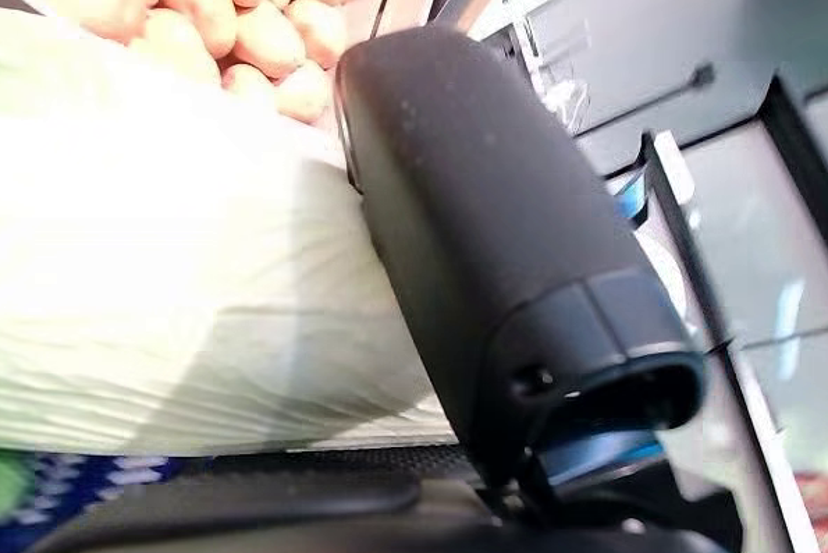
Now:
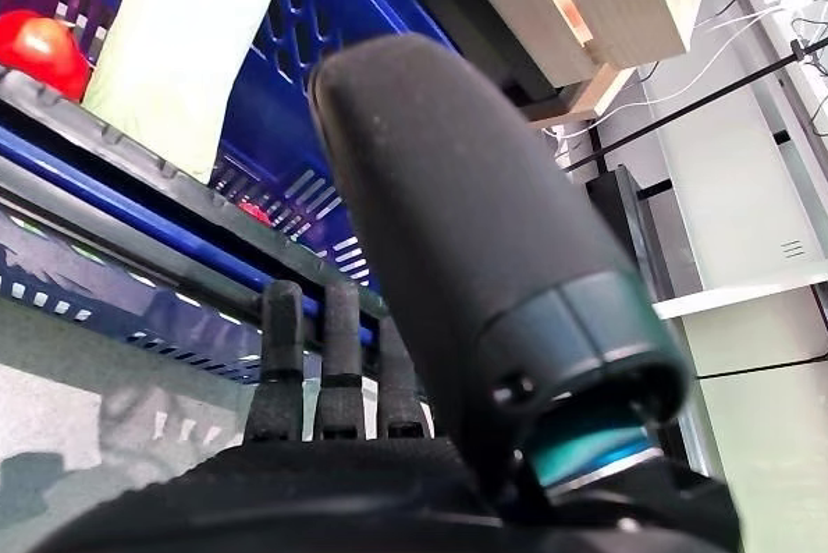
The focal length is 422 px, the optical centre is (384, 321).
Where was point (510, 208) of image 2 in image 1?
moved
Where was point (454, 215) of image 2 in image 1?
moved
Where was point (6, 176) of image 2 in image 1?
out of view
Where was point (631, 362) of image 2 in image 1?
on the gripper
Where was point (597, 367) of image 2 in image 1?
on the gripper
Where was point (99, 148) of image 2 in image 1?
out of view
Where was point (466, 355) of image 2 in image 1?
on the gripper
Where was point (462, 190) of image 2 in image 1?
moved
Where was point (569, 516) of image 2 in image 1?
on the gripper
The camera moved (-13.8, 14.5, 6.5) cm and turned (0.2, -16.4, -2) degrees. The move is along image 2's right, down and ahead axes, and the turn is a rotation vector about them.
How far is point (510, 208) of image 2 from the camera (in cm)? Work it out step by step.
Same point in image 1: it moved, so can't triangulate
Depth by eye ≈ 5.4 cm
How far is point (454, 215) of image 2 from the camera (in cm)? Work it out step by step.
Same point in image 1: it moved, so can't triangulate
Depth by eye ≈ 5.5 cm
